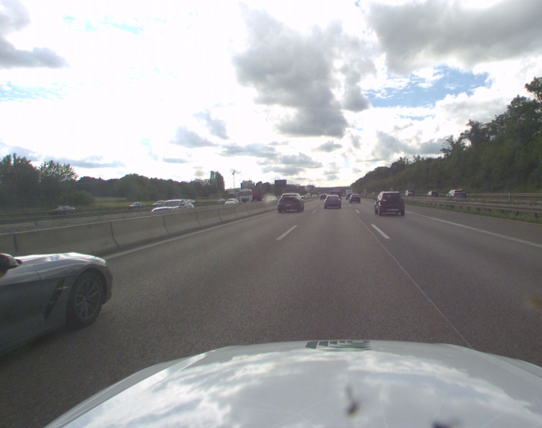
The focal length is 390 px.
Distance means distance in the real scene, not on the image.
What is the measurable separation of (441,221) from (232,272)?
14457 mm

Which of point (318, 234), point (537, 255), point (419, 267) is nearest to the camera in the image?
point (419, 267)

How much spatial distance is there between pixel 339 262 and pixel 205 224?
12.6 meters

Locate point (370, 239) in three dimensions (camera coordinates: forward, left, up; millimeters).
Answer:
(12633, -3362, -826)

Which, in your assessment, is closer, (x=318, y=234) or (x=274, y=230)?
(x=318, y=234)

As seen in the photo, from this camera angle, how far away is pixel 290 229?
17.0 meters

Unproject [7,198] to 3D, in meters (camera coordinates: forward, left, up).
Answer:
(64.58, 37.88, 2.53)

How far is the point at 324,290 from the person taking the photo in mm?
6209

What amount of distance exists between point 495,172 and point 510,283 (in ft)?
211

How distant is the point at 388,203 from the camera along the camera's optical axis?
79.4 ft

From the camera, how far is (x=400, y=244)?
1100cm

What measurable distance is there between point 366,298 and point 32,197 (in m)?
74.9

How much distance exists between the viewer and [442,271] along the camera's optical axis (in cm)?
701

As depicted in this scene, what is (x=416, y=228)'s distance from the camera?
15788 mm

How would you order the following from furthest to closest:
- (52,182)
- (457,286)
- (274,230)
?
(52,182) > (274,230) > (457,286)

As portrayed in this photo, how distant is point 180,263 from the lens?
941cm

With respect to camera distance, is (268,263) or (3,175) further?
(3,175)

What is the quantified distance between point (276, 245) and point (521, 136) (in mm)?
61151

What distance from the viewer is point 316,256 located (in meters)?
9.57

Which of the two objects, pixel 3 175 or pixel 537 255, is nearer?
pixel 537 255

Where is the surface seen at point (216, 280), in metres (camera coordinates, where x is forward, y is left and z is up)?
(7.37, 0.92, -1.18)

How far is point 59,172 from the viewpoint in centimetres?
7289

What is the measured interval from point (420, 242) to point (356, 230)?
4.75m
